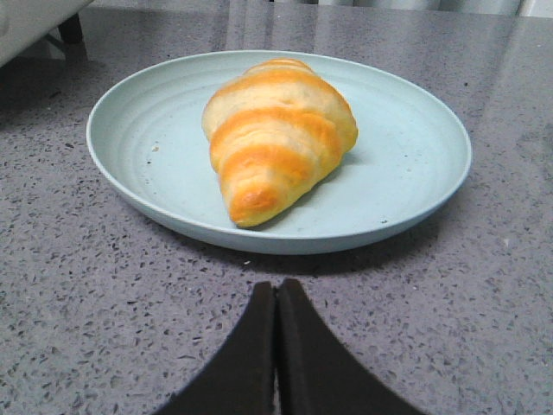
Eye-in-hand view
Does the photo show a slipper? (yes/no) no
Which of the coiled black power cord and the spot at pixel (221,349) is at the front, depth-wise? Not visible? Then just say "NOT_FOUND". NOT_FOUND
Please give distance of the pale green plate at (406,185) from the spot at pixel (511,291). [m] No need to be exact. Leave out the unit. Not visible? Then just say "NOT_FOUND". 0.07
